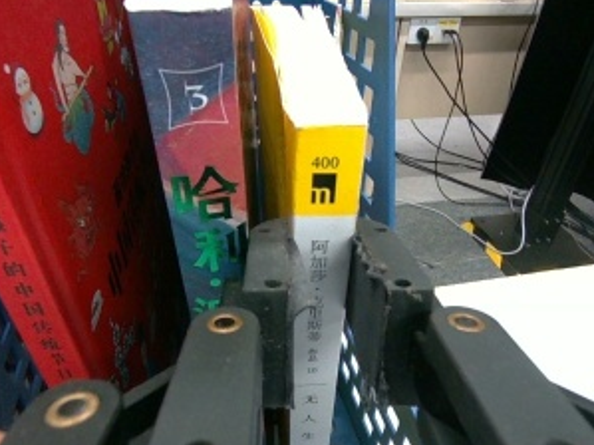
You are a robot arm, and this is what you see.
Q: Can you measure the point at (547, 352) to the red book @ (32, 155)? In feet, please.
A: ~1.2 ft.
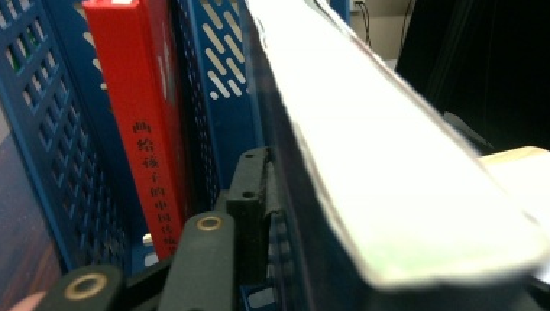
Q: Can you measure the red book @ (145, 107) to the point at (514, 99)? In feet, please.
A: ~4.8 ft.
